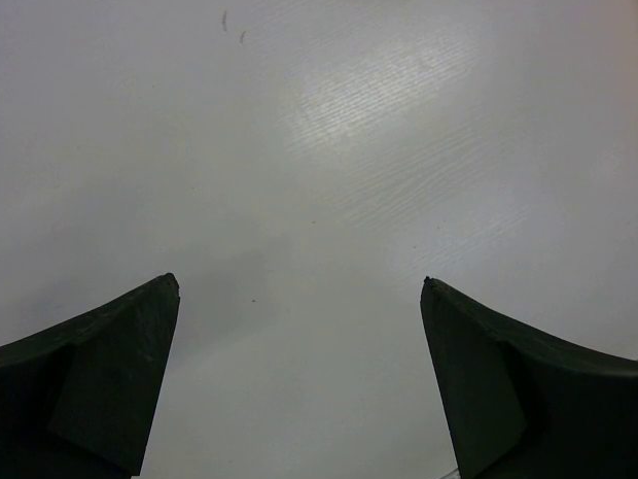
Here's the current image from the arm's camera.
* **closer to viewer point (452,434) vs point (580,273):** Point (452,434)
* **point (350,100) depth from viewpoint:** 33 cm
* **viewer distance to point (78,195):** 30 cm
